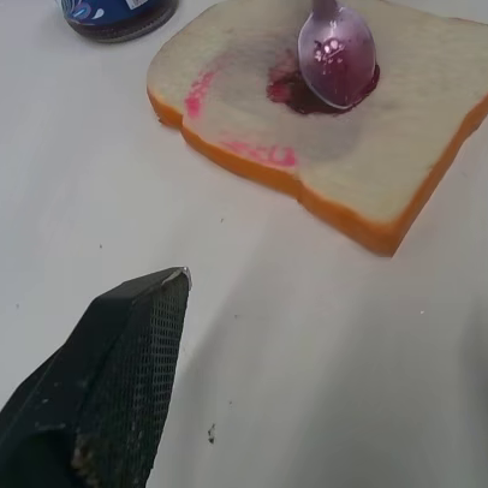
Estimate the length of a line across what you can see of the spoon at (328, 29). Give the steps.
True size ~ 2.2 cm
Edges: (302, 29), (368, 29)
Size in pixels = 368 - 302 = 66 px
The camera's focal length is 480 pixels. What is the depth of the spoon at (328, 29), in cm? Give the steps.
Depth = focal length * true size / size in pixels = 480 * 2.2 / 66 = 16.0 cm
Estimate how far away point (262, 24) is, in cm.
20.0
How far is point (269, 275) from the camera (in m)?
0.150
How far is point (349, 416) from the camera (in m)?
0.124
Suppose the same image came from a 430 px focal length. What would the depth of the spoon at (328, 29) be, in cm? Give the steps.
Depth = focal length * true size / size in pixels = 430 * 2.2 / 66 = 14.3 cm
